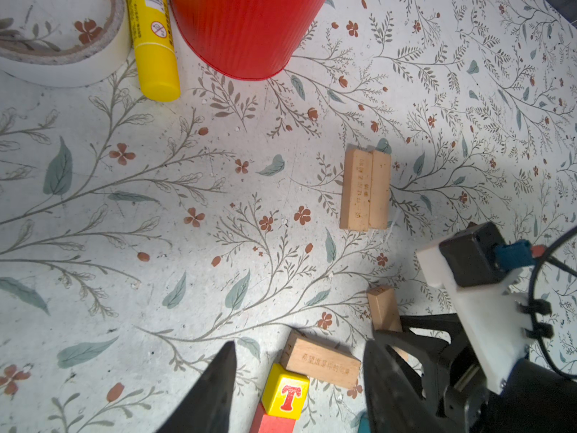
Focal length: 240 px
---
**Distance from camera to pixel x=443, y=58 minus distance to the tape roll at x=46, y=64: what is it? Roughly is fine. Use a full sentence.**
The depth of pixel x=443, y=58 exceeds that of the tape roll at x=46, y=64 by 7 in.

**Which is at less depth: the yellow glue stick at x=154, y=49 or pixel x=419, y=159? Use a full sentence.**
Of the yellow glue stick at x=154, y=49 and pixel x=419, y=159, nearest the camera position is the yellow glue stick at x=154, y=49.

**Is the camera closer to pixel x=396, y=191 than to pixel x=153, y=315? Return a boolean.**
false

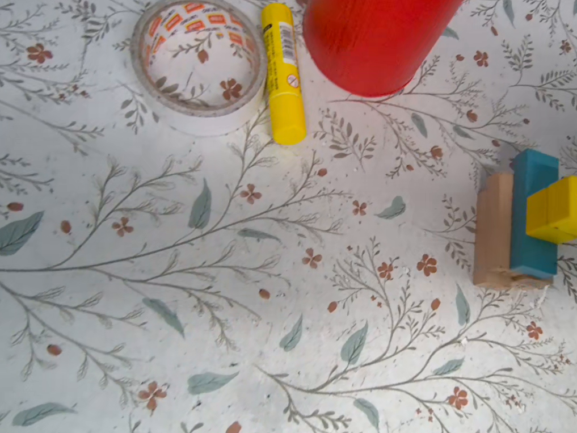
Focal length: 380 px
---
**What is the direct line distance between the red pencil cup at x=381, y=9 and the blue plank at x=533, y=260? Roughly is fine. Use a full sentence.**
distance from the red pencil cup at x=381, y=9 to the blue plank at x=533, y=260 is roughly 8 in

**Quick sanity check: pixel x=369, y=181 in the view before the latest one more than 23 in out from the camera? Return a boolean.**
false

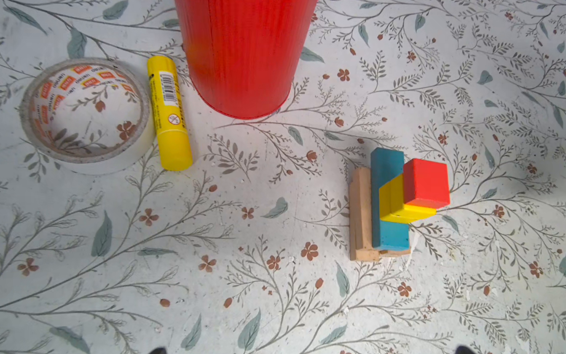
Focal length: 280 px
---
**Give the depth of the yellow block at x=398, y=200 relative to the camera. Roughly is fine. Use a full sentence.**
The z-distance from the camera to the yellow block at x=398, y=200 is 9 in.

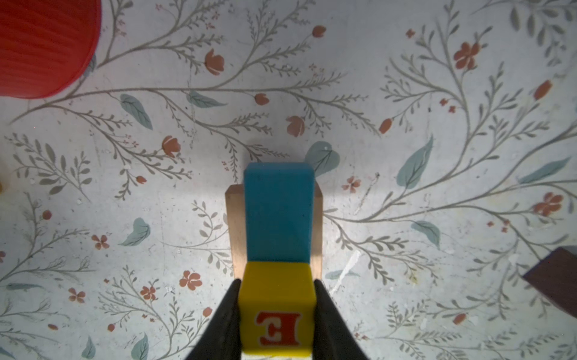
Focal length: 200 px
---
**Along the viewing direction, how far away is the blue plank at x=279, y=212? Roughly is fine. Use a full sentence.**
Relative to the camera, the blue plank at x=279, y=212 sits at a depth of 3 in.

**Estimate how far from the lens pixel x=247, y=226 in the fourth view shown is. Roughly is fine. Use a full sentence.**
Judging by eye, pixel x=247, y=226 in the fourth view shown is 4 in from the camera.

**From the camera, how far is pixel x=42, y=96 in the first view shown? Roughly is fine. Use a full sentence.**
The camera is separated from pixel x=42, y=96 in the first view shown by 6 in.

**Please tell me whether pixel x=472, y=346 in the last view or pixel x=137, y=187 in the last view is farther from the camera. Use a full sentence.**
Seen from the camera, of pixel x=472, y=346 in the last view and pixel x=137, y=187 in the last view the further one is pixel x=472, y=346 in the last view.

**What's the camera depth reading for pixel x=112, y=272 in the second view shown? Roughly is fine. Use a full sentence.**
From the lens, pixel x=112, y=272 in the second view shown is about 10 in away.

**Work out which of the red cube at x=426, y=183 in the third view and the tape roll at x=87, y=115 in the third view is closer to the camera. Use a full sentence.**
Between the tape roll at x=87, y=115 in the third view and the red cube at x=426, y=183 in the third view, the nearer to the camera turns out to be the red cube.

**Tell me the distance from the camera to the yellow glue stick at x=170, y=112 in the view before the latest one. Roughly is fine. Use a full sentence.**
From the lens, the yellow glue stick at x=170, y=112 in the view before the latest one is about 10 in away.

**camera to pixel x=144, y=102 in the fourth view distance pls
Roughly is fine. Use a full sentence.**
Pixel x=144, y=102 in the fourth view is at a depth of 5 in.

